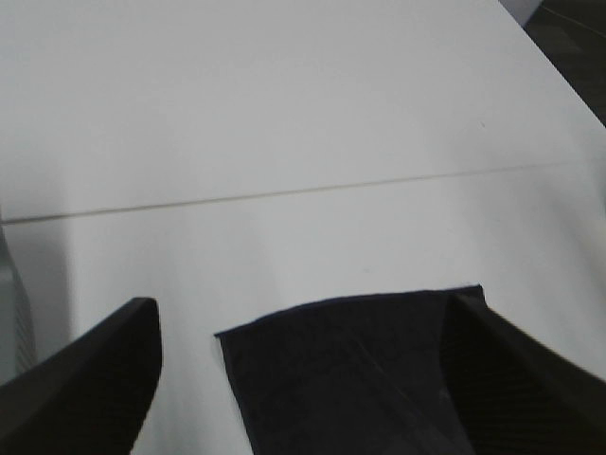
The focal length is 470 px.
Tell me which of the spot at pixel (x=138, y=238) and the spot at pixel (x=337, y=199) sits nearer to the lens.
The spot at pixel (x=138, y=238)
Please tell me the depth of the spot at pixel (x=417, y=392) as seen from the camera. In inches, please. Roughly is fine. Don't use digits.
Nineteen inches
Report the point-to-point distance between the spot at pixel (x=138, y=238) and the spot at pixel (x=337, y=199). In inches, please. Roughly is fine. Don't use digits.
Ten inches
Compared with the spot at pixel (x=28, y=390), is the spot at pixel (x=182, y=172) closer to the camera?
Nope
Roughly how far is the spot at pixel (x=182, y=172) from the spot at pixel (x=315, y=357) in the actual scene (inches)? Roughly is fine. Don't use digits.
Ten inches
Find the distance between the spot at pixel (x=315, y=357) and the camera. In inches, please. Roughly is fine. Don't use digits.
Nineteen inches
